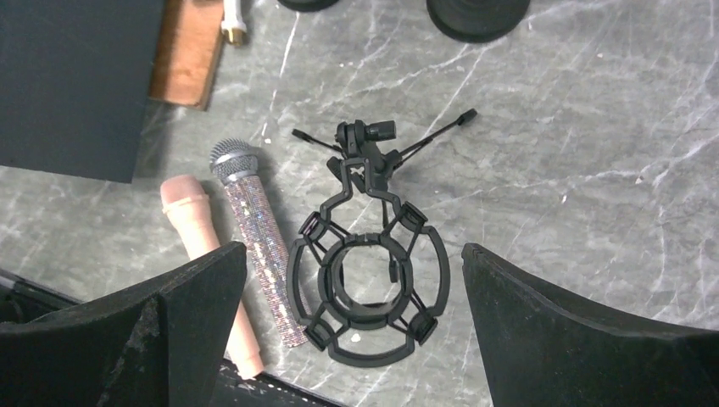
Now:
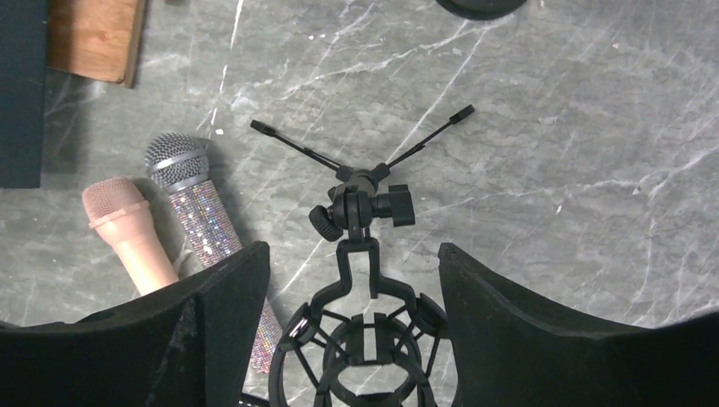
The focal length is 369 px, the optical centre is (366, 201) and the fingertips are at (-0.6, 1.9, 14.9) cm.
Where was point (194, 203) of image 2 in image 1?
[244, 192]
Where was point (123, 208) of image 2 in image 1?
[189, 196]
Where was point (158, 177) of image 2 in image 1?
[217, 170]
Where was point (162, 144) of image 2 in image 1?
[223, 145]
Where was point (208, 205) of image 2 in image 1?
[255, 194]
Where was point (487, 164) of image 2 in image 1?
[493, 160]
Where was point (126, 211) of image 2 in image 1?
[191, 199]
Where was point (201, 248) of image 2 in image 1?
[248, 235]
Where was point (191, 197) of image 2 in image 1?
[241, 186]
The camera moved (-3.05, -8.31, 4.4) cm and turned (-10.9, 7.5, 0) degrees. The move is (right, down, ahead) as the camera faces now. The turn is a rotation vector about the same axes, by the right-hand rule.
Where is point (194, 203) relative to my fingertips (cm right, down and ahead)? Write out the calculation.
In image 1: (244, 192)
Lens distortion: small
Corrected for the turn = (244, 192) rotated by (10.9, -7.5, 0) degrees = (184, 118)
Parallax in y = 118 - 203 = -85 px
Pixels from centre = 118 - 201 = -83 px
Depth = (focal length * move down - pixels from centre * move ahead) / parallax = (369 * (-8.31) - (-83) * 4.4) / (-85) = (-3066.39 - (-365.2)) / (-85) = -2701.19 / (-85) = 31.8 cm
Right of the camera = (x - centre x) * depth / focal length = (194 - 366) * 31.8 / 369 = -14.8 cm
Down from the camera = (y - centre y) * depth / focal length = (203 - 201) * 31.8 / 369 = 0.2 cm
Offset = (right, down, depth) - fingertips = (-14.8, 0.2, 31.8) - (-0.6, 1.9, 14.9) = (-14.2, -1.7, 16.9) cm
Between the fingers? no
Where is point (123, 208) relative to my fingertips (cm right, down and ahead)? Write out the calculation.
In image 1: (189, 196)
Lens distortion: small
Corrected for the turn = (189, 196) rotated by (10.9, -7.5, 0) degrees = (120, 121)
Parallax in y = 121 - 208 = -87 px
Pixels from centre = 121 - 201 = -80 px
Depth = (focal length * move down - pixels from centre * move ahead) / parallax = (369 * (-8.31) - (-80) * 4.4) / (-87) = (-3066.39 - (-352)) / (-87) = -2714.39 / (-87) = 31.2 cm
Right of the camera: about -20.7 cm
Down from the camera: about 0.5 cm
Offset = (right, down, depth) - fingertips = (-20.7, 0.5, 31.2) - (-0.6, 1.9, 14.9) = (-20.1, -1.4, 16.3) cm
Between the fingers? no
